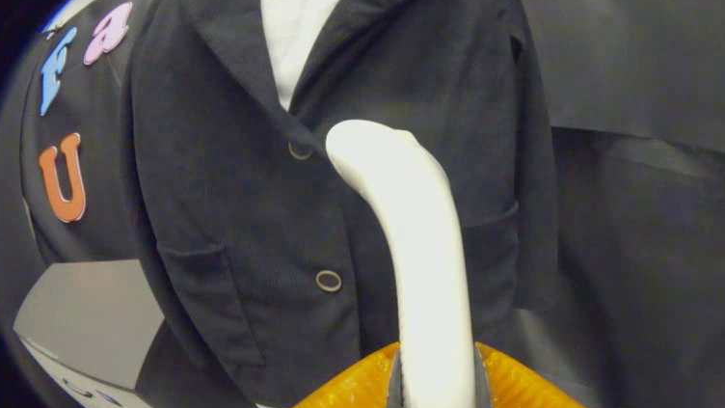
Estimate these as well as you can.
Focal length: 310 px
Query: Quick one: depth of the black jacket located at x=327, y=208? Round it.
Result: 25 cm
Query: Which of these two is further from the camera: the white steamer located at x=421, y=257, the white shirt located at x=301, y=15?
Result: the white shirt
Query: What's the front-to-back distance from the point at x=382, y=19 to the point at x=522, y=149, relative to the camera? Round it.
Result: 6 cm
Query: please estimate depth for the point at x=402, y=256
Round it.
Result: 12 cm
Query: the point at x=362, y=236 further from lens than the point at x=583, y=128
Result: nope
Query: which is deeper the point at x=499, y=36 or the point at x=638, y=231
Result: the point at x=638, y=231
